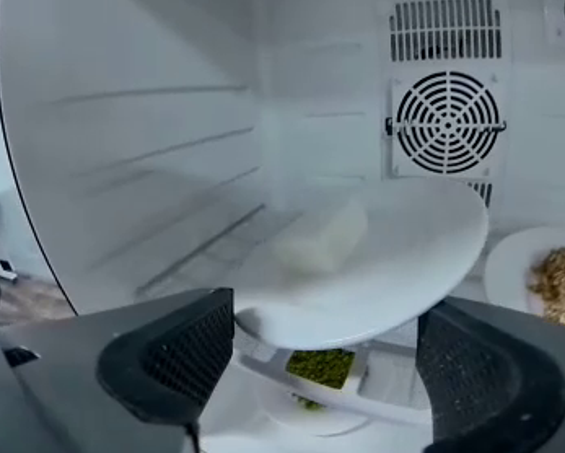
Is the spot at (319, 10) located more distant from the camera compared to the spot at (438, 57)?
Yep.
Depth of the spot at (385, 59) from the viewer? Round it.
Looks like 16 cm.
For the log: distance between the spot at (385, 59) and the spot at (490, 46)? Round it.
They're about 9 cm apart.
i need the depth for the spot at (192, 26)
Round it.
Approximately 14 cm.
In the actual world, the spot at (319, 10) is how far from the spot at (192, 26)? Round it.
My estimate is 11 cm.
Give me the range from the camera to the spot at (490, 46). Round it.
Roughly 11 cm.
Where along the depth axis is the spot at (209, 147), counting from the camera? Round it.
I'd estimate 19 cm.
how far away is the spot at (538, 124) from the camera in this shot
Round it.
12 cm.
